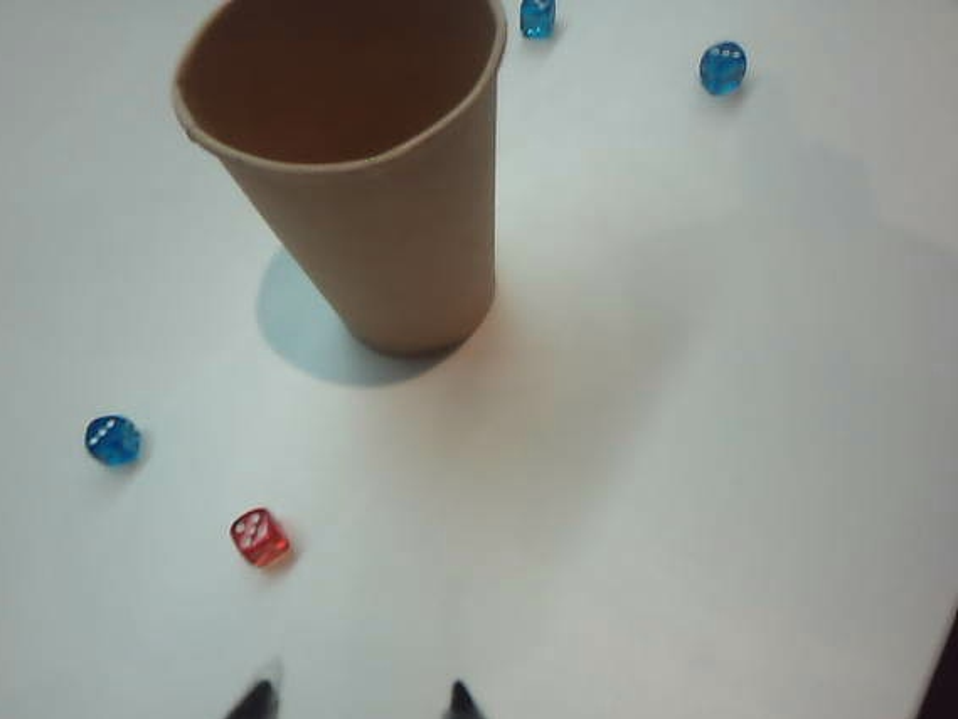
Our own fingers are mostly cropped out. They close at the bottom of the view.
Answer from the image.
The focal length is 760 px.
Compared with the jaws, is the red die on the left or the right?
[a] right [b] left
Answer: b
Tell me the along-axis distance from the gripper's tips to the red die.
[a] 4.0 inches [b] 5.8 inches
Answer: a
